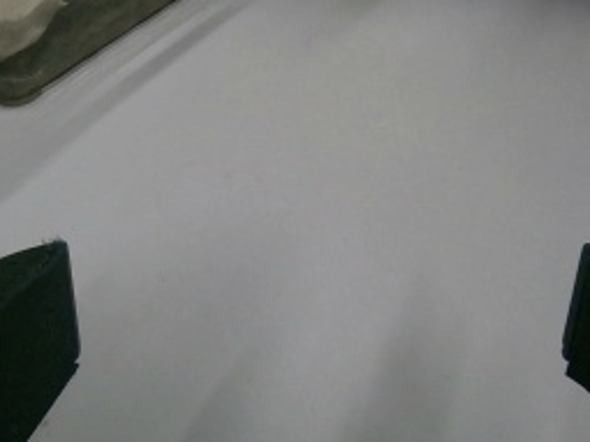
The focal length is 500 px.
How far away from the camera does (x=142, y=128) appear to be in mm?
202

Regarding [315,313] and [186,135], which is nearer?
[315,313]

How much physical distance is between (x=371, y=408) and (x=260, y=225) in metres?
0.07

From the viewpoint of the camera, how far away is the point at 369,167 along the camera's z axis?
0.663ft

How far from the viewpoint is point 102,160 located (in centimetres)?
18.8

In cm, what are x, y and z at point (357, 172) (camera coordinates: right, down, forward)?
(2.4, -1.9, 19.9)

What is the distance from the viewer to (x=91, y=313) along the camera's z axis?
147 millimetres

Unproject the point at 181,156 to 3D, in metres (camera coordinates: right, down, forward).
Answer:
(-0.044, -0.025, 0.194)

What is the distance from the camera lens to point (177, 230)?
0.561ft

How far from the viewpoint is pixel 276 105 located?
0.727ft

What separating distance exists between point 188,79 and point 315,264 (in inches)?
4.40

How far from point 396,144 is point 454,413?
0.11 metres

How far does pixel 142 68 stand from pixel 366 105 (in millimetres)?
104

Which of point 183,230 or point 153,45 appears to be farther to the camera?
point 153,45

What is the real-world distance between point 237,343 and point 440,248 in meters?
0.08

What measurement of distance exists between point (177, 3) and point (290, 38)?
0.07 metres

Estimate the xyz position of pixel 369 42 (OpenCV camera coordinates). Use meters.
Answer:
(0.038, -0.093, 0.264)

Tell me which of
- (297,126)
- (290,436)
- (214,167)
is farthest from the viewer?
(297,126)

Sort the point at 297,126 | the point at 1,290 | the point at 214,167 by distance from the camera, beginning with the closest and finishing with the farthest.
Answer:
1. the point at 1,290
2. the point at 214,167
3. the point at 297,126

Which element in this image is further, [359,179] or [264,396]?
[359,179]

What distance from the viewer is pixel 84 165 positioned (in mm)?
185

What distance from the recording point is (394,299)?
163 mm

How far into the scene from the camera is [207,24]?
0.26 metres
